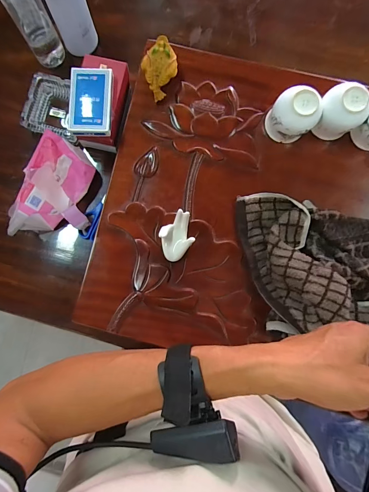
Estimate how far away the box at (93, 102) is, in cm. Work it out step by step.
Endpoints: (92, 68), (88, 136)
Physical size ≈ 10.7 cm
Apparent size = √((92 − 88)² + (136 − 68)²) = 68 px
Focal length ≈ 280 px
Distance from the camera = focal length × physical size / apparent size = 280 × 10.7 / 68 = 44.1 cm
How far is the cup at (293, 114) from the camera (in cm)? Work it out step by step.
Endpoints: (266, 114), (321, 114)
Physical size ≈ 8.5 cm
Apparent size = 321 − 266 = 55 px
Distance from the camera = focal length × physical size / apparent size = 280 × 8.5 / 55 = 43.3 cm
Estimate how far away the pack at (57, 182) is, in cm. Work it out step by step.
Endpoints: (49, 130), (49, 232)
Physical size ≈ 18.2 cm
Apparent size = 232 − 130 = 102 px
Distance from the camera = focal length × physical size / apparent size = 280 × 18.2 / 102 = 50.0 cm
